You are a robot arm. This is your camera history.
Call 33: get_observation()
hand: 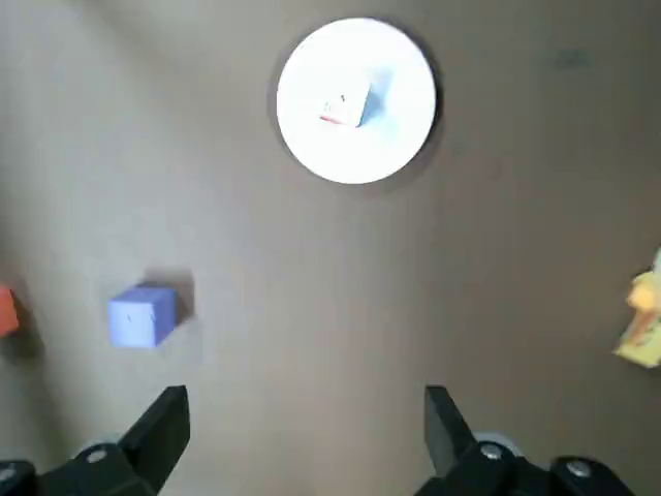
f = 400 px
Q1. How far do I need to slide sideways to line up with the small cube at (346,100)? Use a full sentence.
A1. The off-center distance of the small cube at (346,100) from the gripper centerline is 2.3 centimetres right.

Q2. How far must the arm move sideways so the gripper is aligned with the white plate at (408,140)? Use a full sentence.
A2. Compared with the fingertips, the white plate at (408,140) sits off to the side by 9.8 centimetres right.

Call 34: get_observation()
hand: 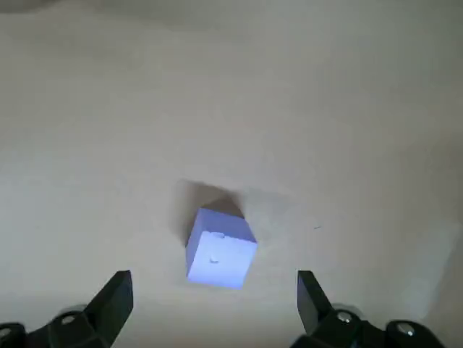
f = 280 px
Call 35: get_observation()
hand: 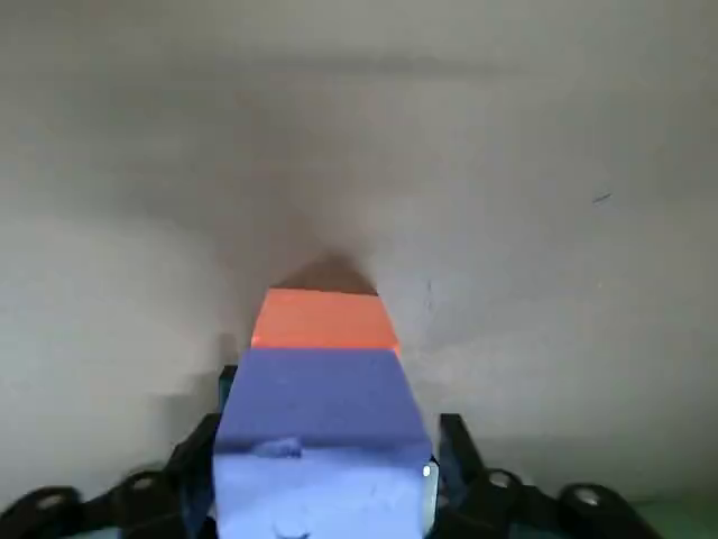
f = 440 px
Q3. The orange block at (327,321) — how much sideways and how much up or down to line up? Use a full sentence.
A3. In its own frame, the gripper should go toward the orange block at (327,321) by 0.7 centimetres left and 2.7 centimetres up.

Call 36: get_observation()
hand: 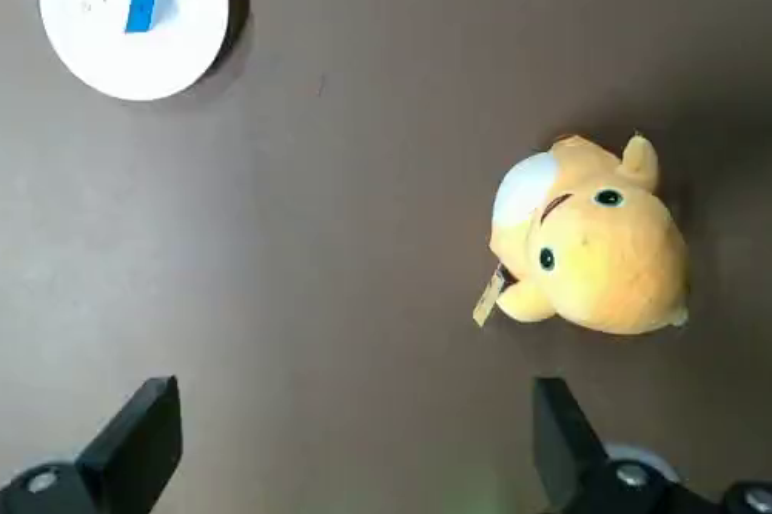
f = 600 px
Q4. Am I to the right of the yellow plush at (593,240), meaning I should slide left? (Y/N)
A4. N

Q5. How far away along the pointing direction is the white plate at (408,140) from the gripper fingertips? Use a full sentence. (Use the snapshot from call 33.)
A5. The remaining forward travel before the fingers are even with the white plate at (408,140) is 34.0 centimetres.

